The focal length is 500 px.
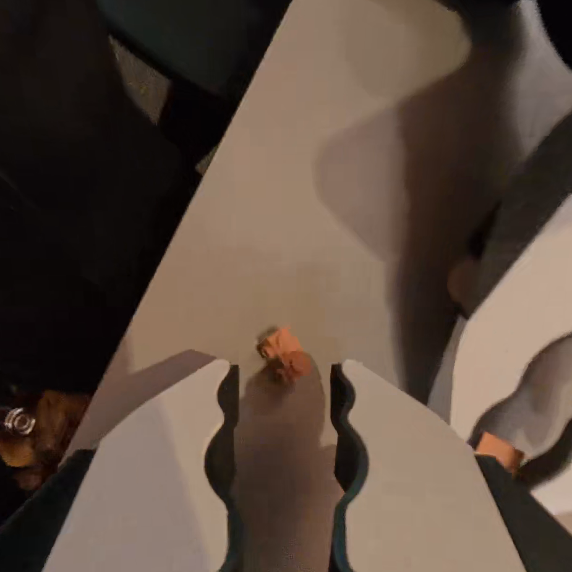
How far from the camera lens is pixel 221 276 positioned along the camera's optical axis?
166 mm

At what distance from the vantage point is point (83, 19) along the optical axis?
0.18m

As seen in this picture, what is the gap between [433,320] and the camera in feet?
0.62

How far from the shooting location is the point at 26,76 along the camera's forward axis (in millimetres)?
145

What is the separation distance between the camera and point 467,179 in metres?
0.21

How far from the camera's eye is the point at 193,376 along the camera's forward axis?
114mm

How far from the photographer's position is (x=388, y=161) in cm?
20.3

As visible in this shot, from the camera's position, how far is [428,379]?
0.594 ft

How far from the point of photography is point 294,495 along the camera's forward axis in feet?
0.49

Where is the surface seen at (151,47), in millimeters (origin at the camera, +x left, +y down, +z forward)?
(74, -124, 318)
